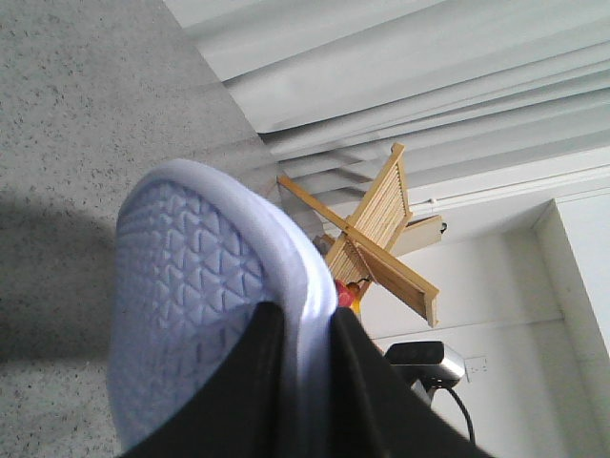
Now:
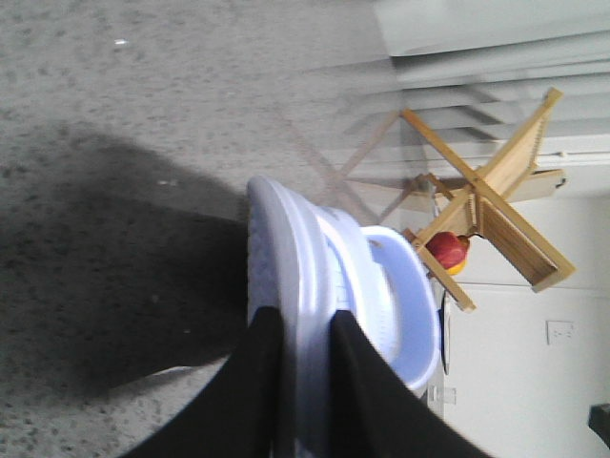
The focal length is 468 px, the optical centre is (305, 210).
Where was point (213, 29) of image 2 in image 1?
[34, 107]
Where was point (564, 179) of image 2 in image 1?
[445, 224]
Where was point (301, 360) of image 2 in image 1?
moved
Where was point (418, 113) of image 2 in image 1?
[298, 180]
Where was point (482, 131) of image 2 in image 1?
[359, 189]
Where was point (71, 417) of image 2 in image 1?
out of view
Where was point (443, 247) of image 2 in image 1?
hidden
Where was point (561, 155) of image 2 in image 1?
[432, 201]
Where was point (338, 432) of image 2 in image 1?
on the gripper
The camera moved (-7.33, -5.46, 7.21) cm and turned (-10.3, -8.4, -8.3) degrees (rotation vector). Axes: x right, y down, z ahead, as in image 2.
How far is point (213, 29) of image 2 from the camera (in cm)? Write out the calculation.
Same point in image 1: (34, 107)
Lens distortion: small
Without the rotation = (34, 107) rotated by (10.3, 8.4, 8.3) degrees = (128, -9)
Parallax in x = 128 - 213 = -85 px
Pixels from centre = 128 - 305 = -177 px
Depth = (focal length × move right - pixels from centre × move ahead) / parallax = (468 × (-7.33) - (-177) × 7.21) / (-85) = (-3430.44 - (-1276.17)) / (-85) = -2154.27 / (-85) = 25.3 cm
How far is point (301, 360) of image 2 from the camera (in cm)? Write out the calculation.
Same point in image 1: it moved, so can't triangulate
Estimated depth ≈ 9.7 cm
